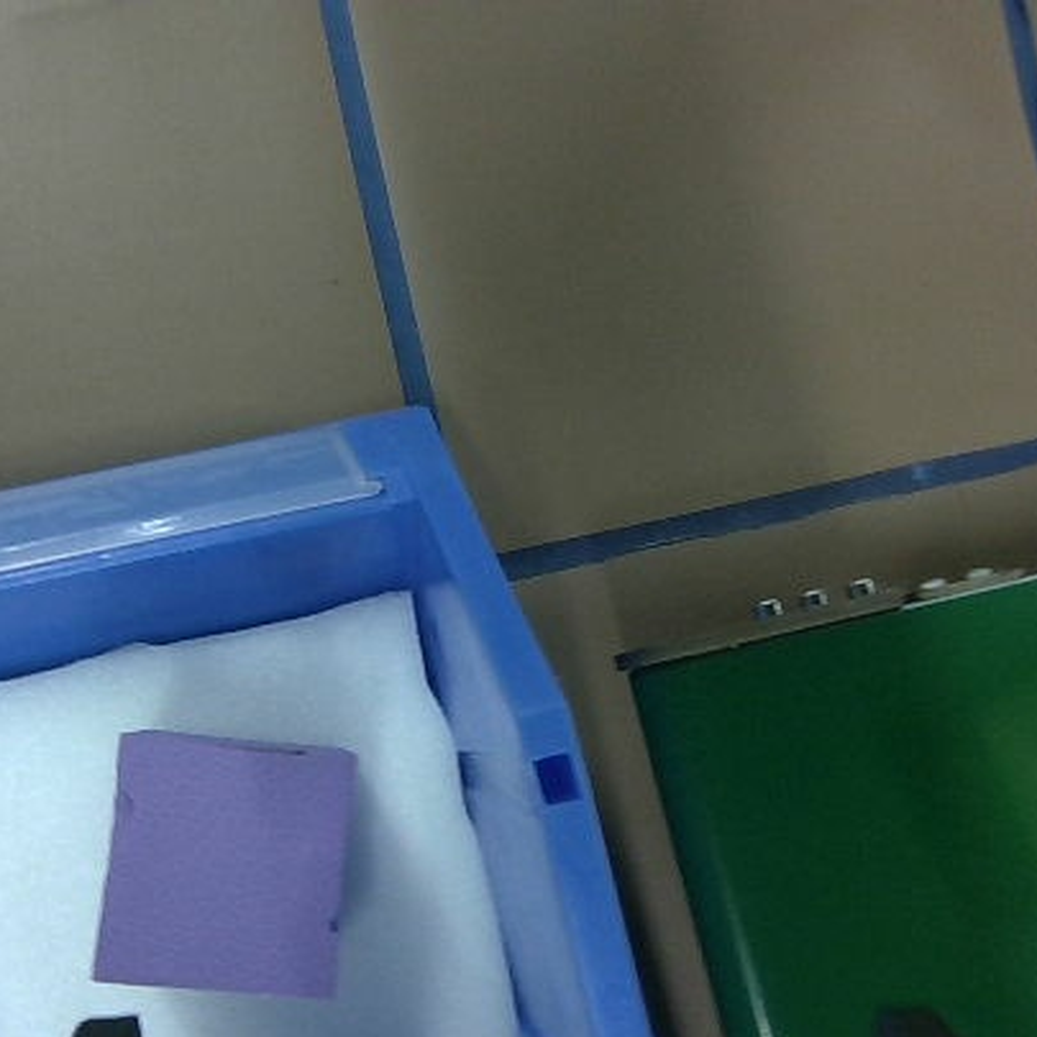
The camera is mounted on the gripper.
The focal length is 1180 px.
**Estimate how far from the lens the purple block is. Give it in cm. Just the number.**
29.1

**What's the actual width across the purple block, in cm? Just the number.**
5.7

